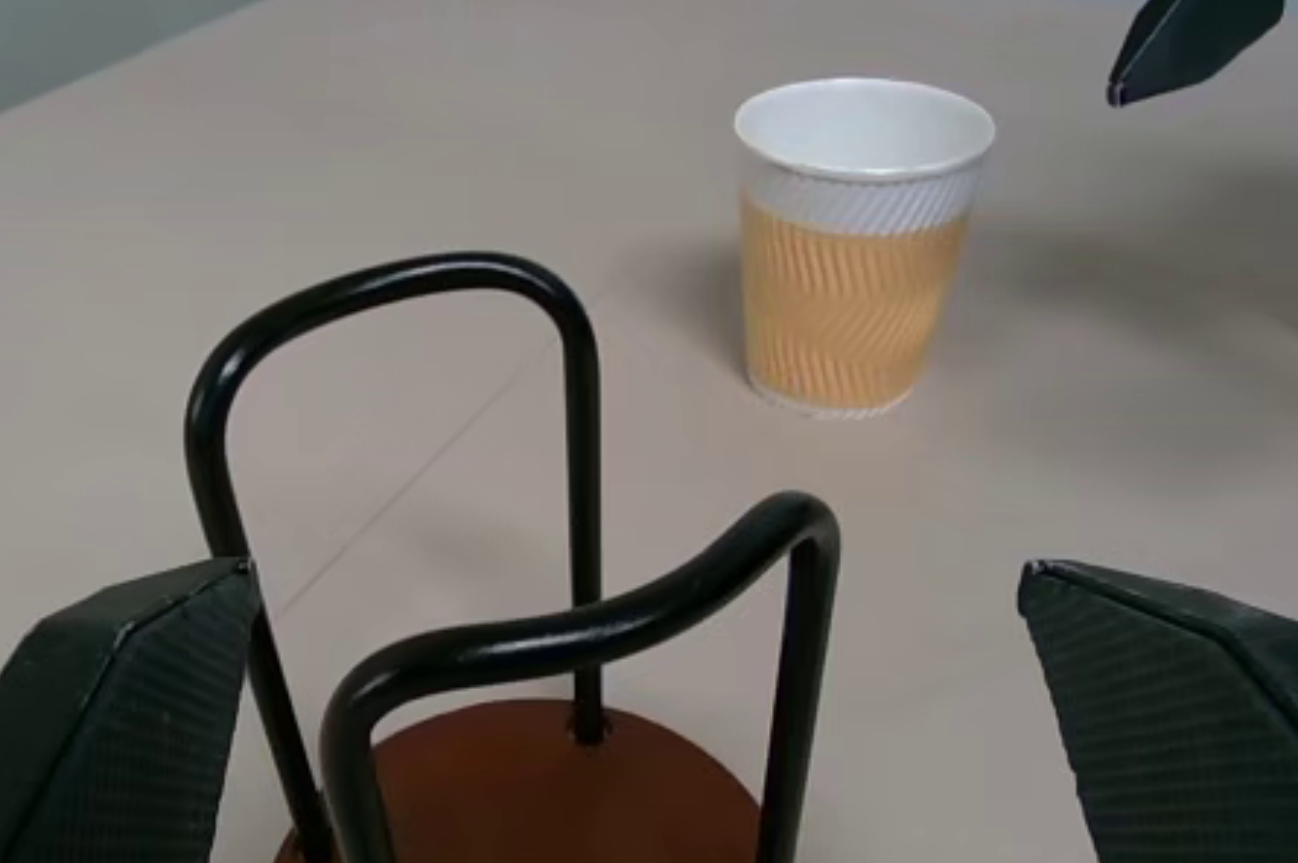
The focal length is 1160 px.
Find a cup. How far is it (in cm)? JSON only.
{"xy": [870, 304], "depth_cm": 33.8}
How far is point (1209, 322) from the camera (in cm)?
39.1
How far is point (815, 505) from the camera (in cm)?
13.1
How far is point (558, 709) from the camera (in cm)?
26.0
